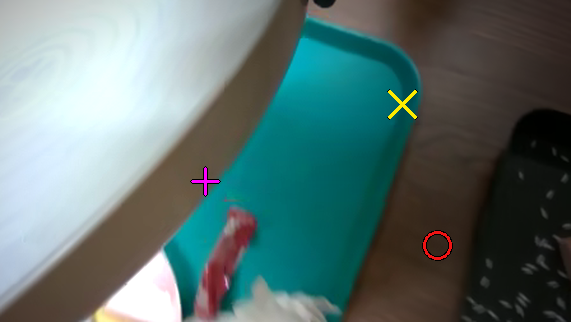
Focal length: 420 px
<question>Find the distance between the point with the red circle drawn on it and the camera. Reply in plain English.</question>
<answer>Around 31.9 centimetres.</answer>
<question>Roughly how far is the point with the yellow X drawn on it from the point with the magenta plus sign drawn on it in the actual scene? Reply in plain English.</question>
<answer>I'd say 30.1 centimetres.</answer>
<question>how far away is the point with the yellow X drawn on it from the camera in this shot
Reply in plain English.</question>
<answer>Depth: 34.5 centimetres.</answer>
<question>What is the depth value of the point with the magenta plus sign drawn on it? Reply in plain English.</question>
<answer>The depth is 7.0 centimetres.</answer>
